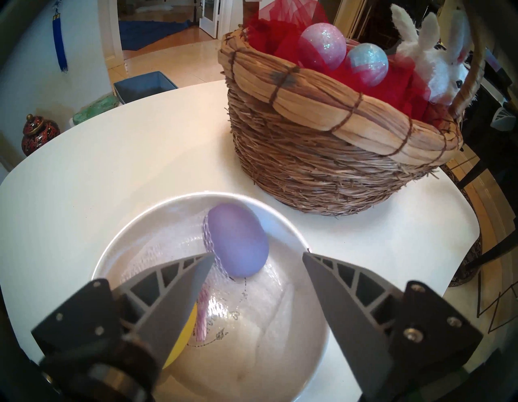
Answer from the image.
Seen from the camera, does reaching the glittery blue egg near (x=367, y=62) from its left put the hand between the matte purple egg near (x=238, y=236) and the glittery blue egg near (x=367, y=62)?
yes
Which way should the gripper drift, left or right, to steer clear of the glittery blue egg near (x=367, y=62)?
left
